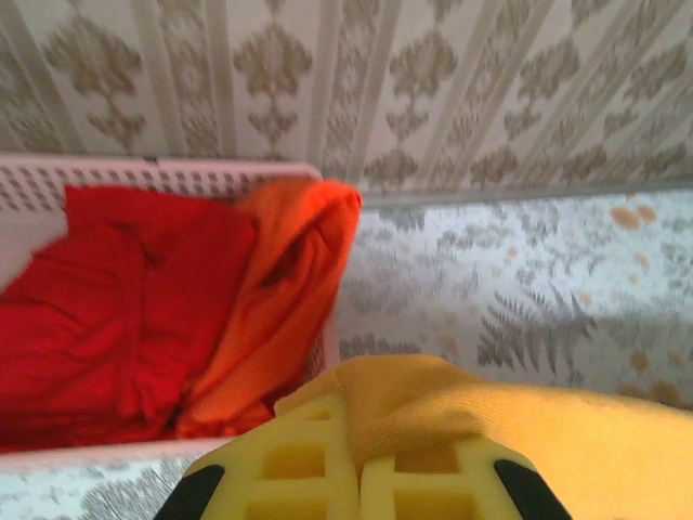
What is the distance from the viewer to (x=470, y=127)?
1.570ft

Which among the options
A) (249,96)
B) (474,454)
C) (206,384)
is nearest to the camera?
(474,454)

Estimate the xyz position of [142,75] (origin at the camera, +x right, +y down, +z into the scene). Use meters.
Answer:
(-0.175, -0.156, 0.352)

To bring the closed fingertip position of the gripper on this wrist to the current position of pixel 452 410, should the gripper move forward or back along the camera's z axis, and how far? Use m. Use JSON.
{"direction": "back", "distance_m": 0.019}

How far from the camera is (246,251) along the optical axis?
1.090 feet

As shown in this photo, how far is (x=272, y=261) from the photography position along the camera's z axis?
0.324m

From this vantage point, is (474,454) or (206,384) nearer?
(474,454)

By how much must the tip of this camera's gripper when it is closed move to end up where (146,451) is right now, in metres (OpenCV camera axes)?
(-0.126, 0.082, 0.162)

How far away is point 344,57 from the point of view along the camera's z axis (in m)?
0.376

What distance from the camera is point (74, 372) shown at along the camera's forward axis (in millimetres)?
316

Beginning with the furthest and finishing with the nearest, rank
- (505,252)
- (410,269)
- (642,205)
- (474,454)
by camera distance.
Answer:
1. (642,205)
2. (505,252)
3. (410,269)
4. (474,454)

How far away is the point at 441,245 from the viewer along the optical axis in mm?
490

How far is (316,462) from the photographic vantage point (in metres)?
0.072

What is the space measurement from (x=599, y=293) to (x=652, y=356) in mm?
84

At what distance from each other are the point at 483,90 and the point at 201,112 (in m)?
0.284

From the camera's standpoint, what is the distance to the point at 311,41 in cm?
35.8

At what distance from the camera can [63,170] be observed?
1.235 feet

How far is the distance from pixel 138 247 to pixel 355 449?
14.06 inches

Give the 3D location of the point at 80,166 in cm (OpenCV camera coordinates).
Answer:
(-24.3, -8.5, 37.6)

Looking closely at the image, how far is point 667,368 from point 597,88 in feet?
1.034

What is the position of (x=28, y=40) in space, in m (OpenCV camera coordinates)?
(-0.241, -0.165, 0.314)

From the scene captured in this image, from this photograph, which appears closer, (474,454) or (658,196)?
(474,454)

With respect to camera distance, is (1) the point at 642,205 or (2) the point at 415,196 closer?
(2) the point at 415,196

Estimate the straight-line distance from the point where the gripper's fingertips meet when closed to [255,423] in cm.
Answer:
22.8

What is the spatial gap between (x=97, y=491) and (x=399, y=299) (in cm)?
30.2

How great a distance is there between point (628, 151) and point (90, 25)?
63.4cm

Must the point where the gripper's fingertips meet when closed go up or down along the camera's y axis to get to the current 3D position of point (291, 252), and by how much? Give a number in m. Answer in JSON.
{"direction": "up", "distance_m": 0.040}
